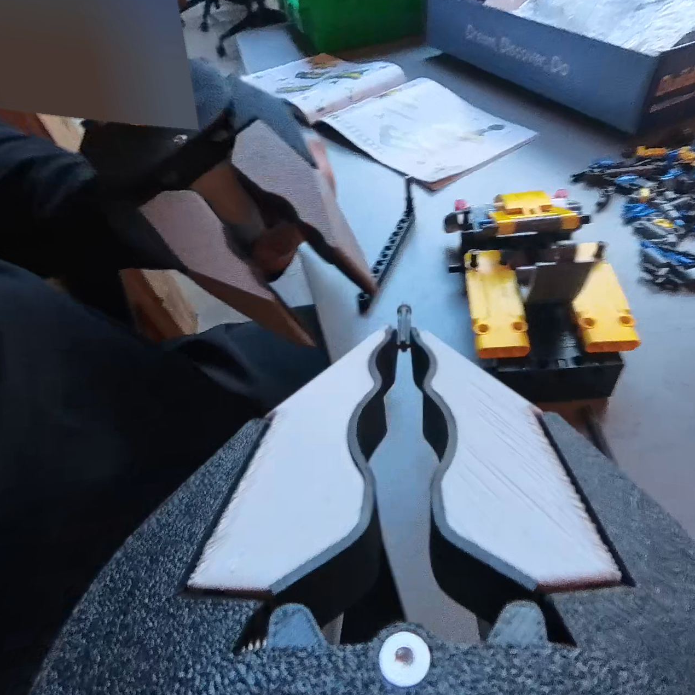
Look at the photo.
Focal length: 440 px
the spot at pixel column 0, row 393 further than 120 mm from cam yes
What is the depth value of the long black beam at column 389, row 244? about 297 mm
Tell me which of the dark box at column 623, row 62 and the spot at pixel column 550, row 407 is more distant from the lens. the dark box at column 623, row 62
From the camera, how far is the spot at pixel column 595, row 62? about 350 mm
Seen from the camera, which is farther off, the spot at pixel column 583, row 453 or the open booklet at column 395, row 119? the open booklet at column 395, row 119
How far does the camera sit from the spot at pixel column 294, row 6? about 593 mm
